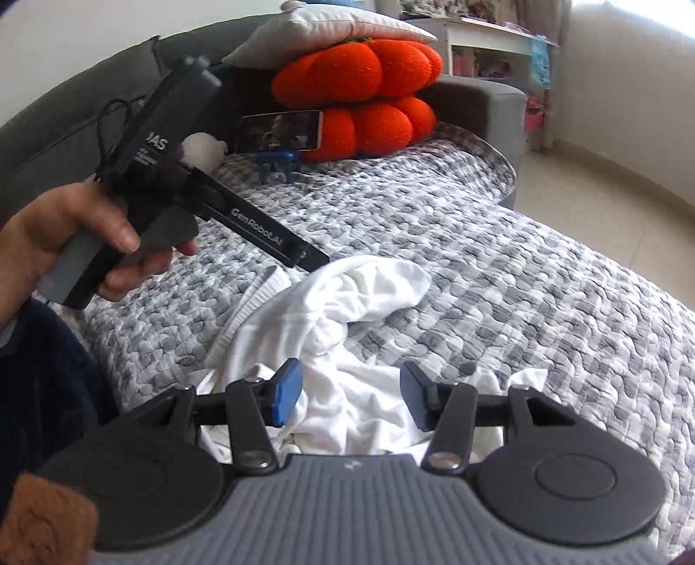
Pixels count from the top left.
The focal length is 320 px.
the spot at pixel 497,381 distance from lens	8.3 in.
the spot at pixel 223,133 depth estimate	29.0 in.
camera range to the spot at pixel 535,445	2.1 in.
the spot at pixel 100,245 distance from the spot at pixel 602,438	10.1 in.
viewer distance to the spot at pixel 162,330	11.3 in.
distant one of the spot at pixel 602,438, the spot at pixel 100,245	The spot at pixel 100,245.
